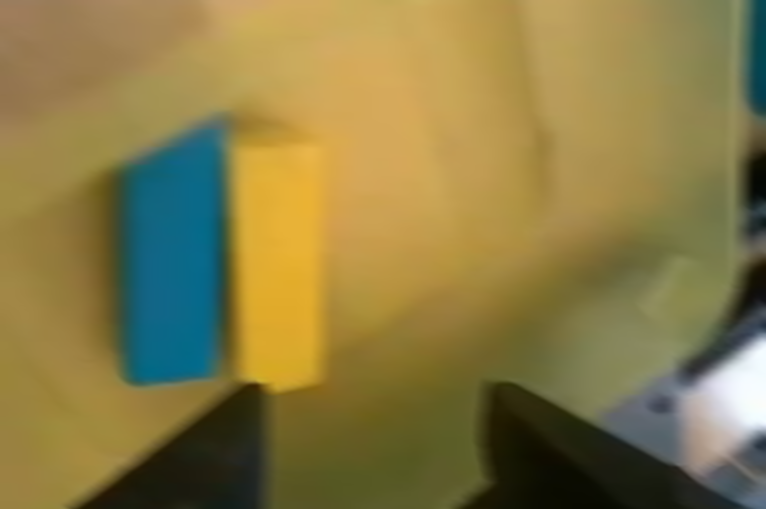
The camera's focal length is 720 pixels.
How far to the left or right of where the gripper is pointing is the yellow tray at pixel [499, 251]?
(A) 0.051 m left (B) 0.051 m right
B
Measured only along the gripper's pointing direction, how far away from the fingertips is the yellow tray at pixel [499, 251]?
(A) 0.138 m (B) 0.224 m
A
